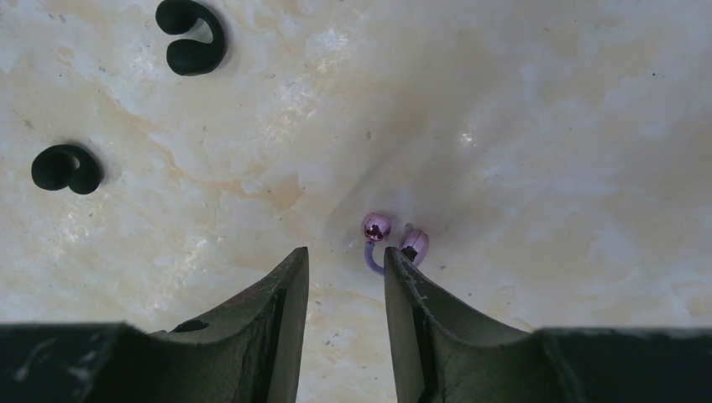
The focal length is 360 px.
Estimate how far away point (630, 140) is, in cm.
13.3
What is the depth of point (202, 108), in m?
0.152
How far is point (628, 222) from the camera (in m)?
0.146
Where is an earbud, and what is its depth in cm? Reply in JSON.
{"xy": [65, 167], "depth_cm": 16.8}
